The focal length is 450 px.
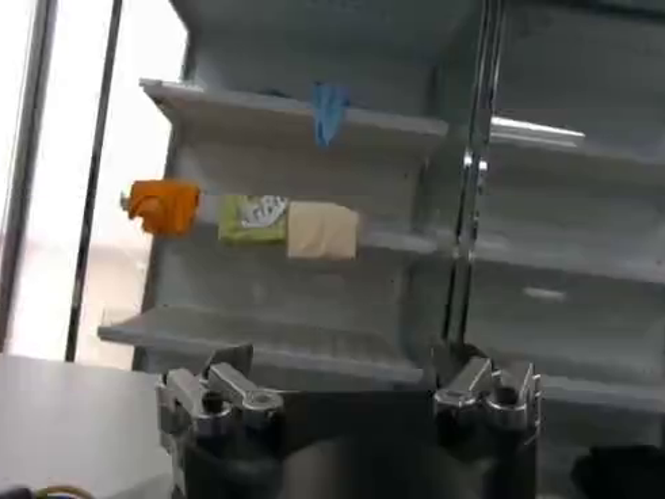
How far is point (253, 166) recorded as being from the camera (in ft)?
5.318

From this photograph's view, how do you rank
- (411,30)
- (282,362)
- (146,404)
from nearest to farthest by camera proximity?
(146,404), (282,362), (411,30)

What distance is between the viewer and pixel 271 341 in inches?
52.17

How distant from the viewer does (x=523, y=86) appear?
124.7 cm

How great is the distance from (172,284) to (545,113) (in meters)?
1.314

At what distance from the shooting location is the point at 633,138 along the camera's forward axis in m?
1.305

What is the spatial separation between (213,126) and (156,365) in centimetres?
84.2

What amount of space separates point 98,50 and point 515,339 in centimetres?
198.4

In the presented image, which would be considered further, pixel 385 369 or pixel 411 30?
pixel 411 30

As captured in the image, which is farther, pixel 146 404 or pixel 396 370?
pixel 396 370

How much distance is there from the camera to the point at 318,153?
1620mm

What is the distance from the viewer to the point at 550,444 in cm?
151.2

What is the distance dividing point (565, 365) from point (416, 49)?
46.56 inches

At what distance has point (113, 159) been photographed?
120.0 cm

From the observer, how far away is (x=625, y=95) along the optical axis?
1.308 meters

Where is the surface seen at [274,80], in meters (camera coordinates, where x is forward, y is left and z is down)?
(1.640, 0.212, -0.611)

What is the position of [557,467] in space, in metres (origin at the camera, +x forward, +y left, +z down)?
(1.497, -0.765, 0.739)

